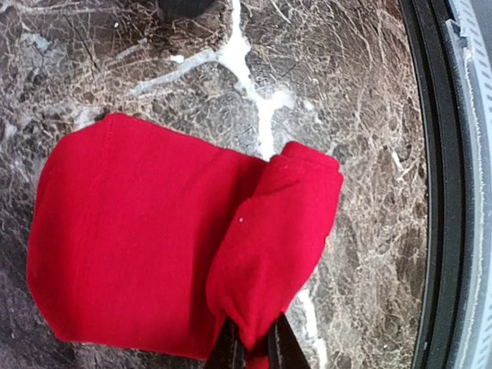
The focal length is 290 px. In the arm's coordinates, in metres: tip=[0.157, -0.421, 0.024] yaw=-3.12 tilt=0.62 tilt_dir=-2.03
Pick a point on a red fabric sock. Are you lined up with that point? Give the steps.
Red fabric sock: pixel (166, 233)
Where the gripper would land if lowered vertically: (255, 321)
Error right in the image ≈ -0.028 m
Error up in the image ≈ 0.032 m
Image right, in the arm's axes = (cos(yaw), sin(yaw)) = (cos(-3.12), sin(-3.12)) = (-1.000, -0.022)
Image up, in the arm's axes = (-sin(yaw), cos(yaw)) = (0.022, -1.000)
Move = error right × image right + error up × image up = -0.028 × (-1.000, -0.022) + 0.032 × (0.022, -1.000) = (0.029, -0.031) m
Target = tip + move = (0.157, -0.421) + (0.029, -0.031) = (0.186, -0.452) m
Length of the move = √(0.029² + (-0.031)²) = 0.042 m
Lined up (within 0.02 m)? 0.042 ≥ 0.02, so no
